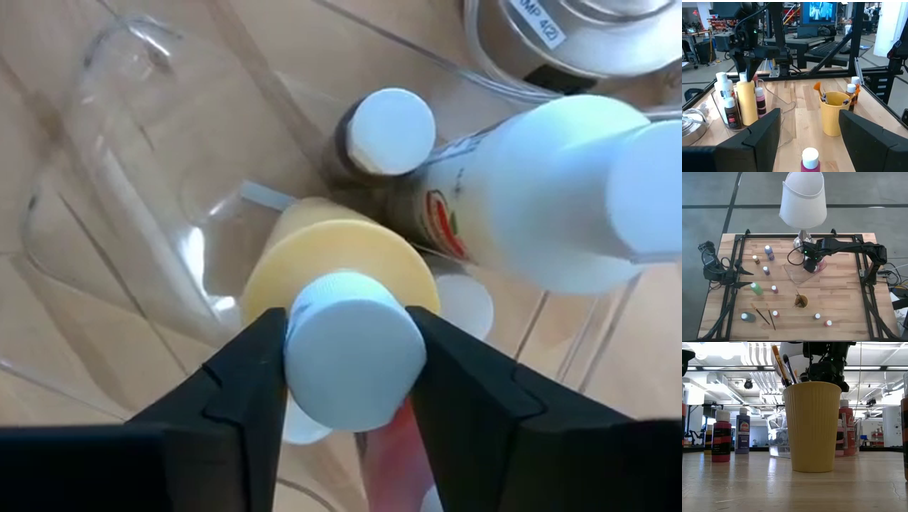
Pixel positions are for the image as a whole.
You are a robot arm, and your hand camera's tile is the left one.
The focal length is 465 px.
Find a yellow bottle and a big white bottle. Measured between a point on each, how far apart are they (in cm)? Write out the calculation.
Yellow bottle: pixel (329, 277), depth ≈ 10.9 cm
Big white bottle: pixel (570, 192), depth ≈ 9.8 cm
Gap in the image plane ≈ 5.4 cm
Depth gap = 10.9 − 9.8 = 1.1 cm
Distance = √(gap in the image plane² + depth gap²) = √(5.4² + 1.1²) = 5.5 cm
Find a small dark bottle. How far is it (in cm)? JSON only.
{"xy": [378, 135], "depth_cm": 15.7}
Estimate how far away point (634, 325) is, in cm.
26.5
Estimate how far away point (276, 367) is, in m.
0.081
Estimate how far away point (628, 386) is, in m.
0.269
